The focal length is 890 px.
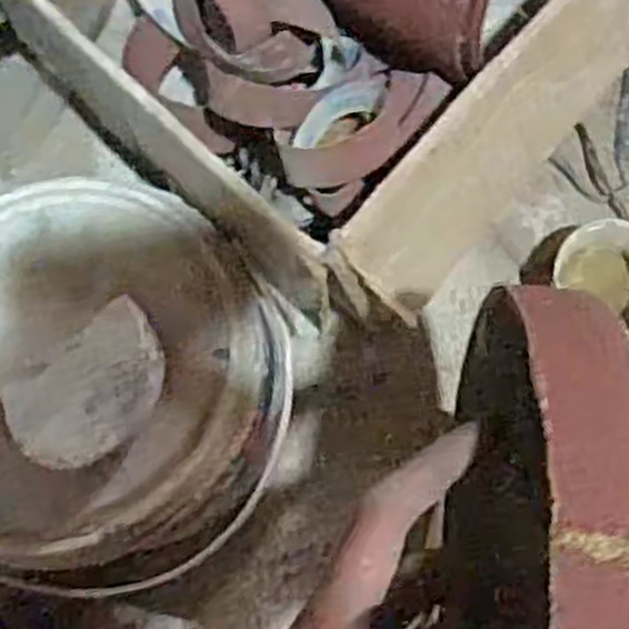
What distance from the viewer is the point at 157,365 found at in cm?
40.9

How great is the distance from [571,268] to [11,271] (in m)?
0.320

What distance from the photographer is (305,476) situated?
543 mm

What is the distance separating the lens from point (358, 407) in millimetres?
555

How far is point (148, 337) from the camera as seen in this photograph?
0.412 meters

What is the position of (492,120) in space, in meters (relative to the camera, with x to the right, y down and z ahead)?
(0.083, -0.091, 0.401)

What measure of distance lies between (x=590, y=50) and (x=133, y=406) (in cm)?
27.9

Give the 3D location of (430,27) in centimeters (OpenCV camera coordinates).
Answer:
(5.5, -13.6, 40.4)

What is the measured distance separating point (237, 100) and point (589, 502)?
0.915ft

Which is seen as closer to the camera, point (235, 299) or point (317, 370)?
point (235, 299)

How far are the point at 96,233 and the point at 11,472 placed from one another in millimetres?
112

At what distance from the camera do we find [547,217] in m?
0.532

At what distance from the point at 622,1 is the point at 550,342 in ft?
0.789

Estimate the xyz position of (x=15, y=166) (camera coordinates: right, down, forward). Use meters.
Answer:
(-0.199, -0.102, 0.614)

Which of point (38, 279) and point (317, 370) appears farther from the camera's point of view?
point (317, 370)

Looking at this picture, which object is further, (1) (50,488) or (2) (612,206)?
(2) (612,206)

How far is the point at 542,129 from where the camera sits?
0.452 metres

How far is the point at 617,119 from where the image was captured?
0.546 meters

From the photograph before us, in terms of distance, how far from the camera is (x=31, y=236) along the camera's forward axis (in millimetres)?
444

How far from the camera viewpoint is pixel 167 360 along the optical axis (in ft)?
1.373

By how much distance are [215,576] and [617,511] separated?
1.102ft
